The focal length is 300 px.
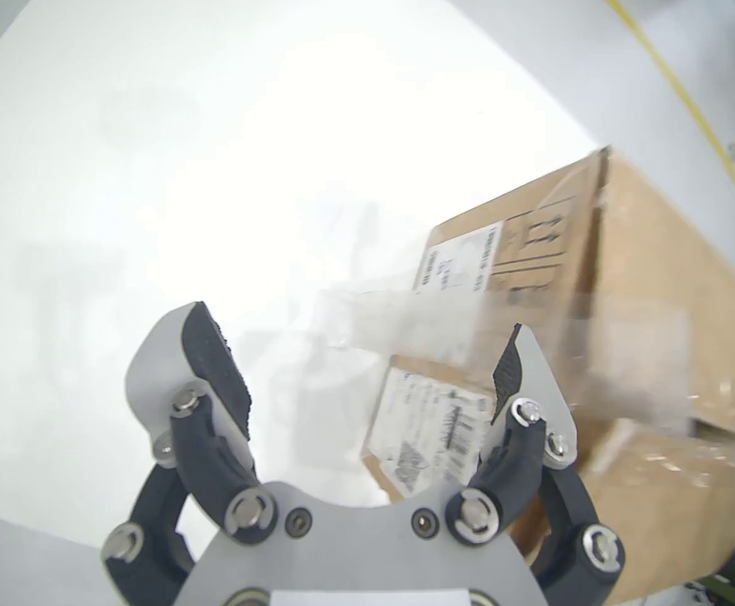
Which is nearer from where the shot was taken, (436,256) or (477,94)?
(436,256)

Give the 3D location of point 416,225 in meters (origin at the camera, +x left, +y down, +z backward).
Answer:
(-0.047, -0.075, -0.291)

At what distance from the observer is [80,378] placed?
0.198 metres

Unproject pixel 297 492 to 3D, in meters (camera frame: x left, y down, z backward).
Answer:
(0.015, 0.040, -0.061)

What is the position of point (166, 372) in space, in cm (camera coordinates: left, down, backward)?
(5.8, 2.0, -8.4)

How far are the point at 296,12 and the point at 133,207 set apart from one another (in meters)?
0.216

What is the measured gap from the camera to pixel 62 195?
0.635 ft

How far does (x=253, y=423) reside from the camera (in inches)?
9.47

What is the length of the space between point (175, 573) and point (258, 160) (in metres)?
0.256

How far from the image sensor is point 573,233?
14.6 centimetres

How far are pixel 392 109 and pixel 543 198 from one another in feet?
0.600

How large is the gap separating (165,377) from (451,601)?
87 millimetres

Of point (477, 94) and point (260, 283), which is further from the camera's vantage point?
point (477, 94)

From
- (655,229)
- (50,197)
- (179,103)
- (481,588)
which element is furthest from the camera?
(179,103)

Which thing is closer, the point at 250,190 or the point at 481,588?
the point at 481,588

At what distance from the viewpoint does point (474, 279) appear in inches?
8.09

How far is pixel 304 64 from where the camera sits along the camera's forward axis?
0.252m

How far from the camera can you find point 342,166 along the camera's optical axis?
265mm

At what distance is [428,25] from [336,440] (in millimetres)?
416

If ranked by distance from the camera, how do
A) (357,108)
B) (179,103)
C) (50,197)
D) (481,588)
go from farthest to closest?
(357,108)
(179,103)
(50,197)
(481,588)

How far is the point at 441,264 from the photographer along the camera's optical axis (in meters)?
0.253

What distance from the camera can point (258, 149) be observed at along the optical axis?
0.788 feet

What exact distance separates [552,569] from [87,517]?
0.305 metres
